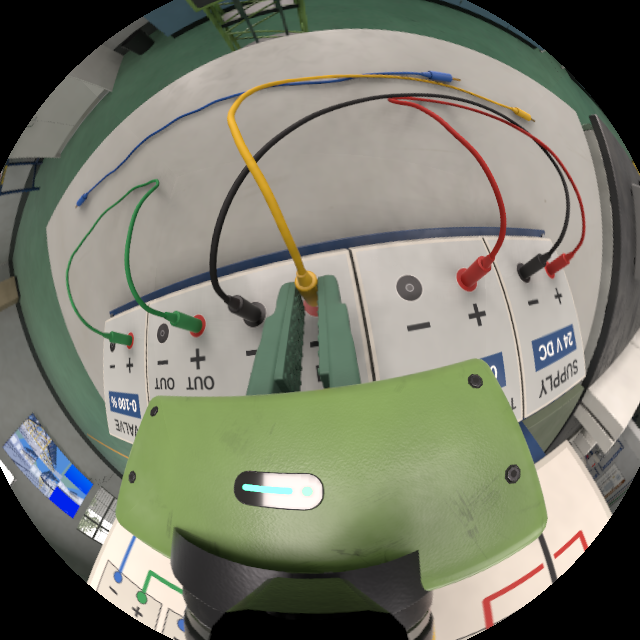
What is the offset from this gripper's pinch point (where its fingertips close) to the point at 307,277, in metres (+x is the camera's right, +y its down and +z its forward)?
(-0.001, 0.005, -0.035)

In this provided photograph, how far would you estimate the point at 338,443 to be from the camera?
0.038 metres

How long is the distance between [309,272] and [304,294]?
13 mm

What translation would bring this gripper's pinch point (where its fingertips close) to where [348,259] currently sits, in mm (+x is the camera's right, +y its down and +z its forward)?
(28, -21, 17)

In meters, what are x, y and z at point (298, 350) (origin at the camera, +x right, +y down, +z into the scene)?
(-0.010, 0.014, 0.098)

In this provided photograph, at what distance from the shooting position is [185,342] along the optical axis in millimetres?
168

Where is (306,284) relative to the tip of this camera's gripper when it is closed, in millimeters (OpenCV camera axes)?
(-2, 8, -31)

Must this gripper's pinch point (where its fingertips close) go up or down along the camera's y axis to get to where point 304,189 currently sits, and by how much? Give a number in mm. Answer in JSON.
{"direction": "up", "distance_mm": 97}

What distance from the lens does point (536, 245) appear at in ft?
0.444

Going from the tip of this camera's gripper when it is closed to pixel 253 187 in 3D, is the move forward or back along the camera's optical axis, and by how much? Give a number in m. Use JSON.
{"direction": "forward", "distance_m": 0.031}

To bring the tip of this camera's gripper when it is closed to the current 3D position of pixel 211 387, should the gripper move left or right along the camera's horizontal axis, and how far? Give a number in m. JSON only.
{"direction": "left", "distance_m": 0.085}

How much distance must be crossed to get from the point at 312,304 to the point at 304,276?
35 mm

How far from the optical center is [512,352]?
0.123 meters

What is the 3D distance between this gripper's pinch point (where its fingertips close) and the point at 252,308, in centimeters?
4.6

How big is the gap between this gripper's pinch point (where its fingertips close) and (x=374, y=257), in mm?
55

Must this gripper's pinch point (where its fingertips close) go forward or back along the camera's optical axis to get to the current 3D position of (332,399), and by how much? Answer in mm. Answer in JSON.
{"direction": "back", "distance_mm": 97}

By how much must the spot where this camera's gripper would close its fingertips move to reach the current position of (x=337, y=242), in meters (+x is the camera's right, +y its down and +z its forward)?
(0.022, -0.045, 0.044)

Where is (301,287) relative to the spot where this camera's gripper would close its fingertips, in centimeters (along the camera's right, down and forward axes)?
(-0.4, 0.9, -2.8)

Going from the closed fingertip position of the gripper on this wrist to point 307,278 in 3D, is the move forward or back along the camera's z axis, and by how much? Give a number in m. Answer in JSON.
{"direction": "back", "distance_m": 0.035}
